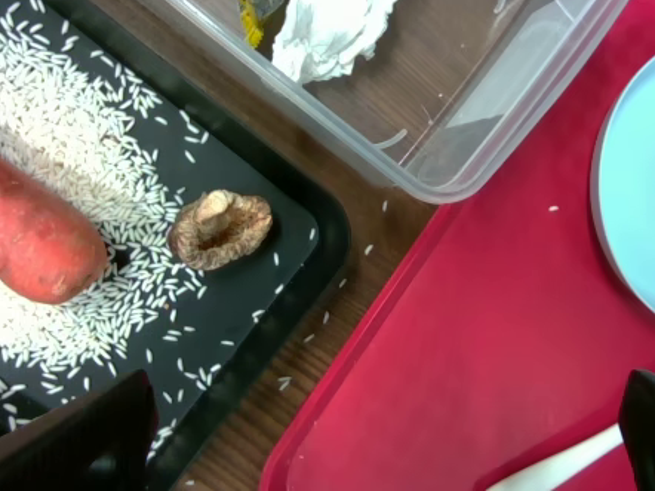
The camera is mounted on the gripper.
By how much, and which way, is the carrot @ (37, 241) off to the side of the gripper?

For the carrot: 13.8 cm left.

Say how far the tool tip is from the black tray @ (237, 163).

The black tray is 17.7 cm away.

